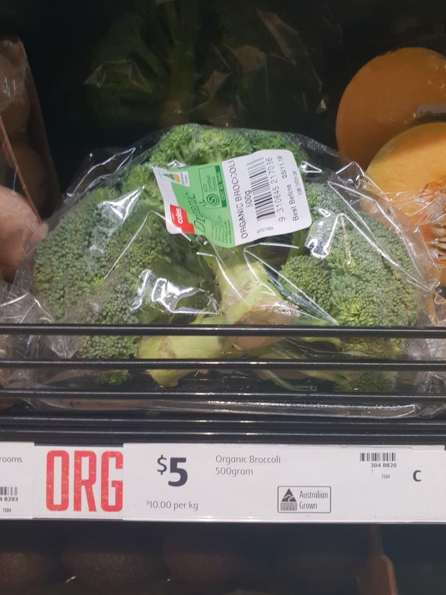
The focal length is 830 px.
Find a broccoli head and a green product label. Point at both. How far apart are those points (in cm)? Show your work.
Broccoli head: at (352, 281), depth ~ 49.3 cm
Green product label: at (236, 198), depth ~ 51.4 cm
Gap in the image plane ~ 8.7 cm
Depth gap = 51.4 - 49.3 = 2.1 cm
Total distance = sqrt(gap in the image plane**2 + depth gap**2) = sqrt(8.7**2 + 2.1**2) = 8.9 cm
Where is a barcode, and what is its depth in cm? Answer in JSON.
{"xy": [261, 190], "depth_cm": 51.6}
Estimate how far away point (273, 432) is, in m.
0.458
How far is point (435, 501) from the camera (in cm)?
45.5
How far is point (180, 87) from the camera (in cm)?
64.4
